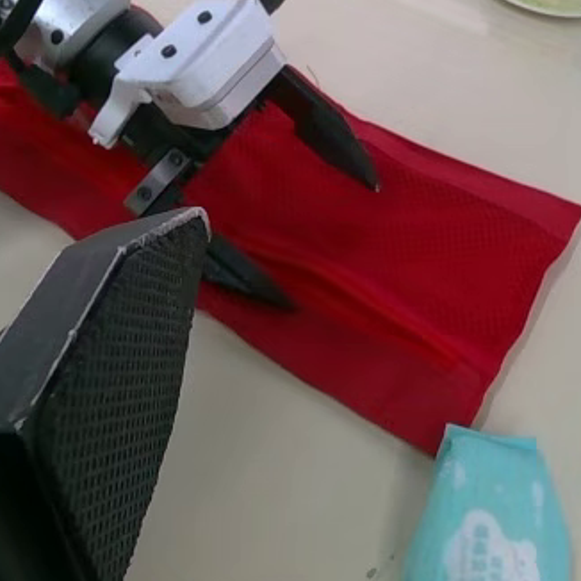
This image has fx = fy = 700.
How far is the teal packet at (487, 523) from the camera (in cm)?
23.5
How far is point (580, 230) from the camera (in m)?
0.370
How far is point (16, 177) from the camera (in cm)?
34.1
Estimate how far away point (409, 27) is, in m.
0.532
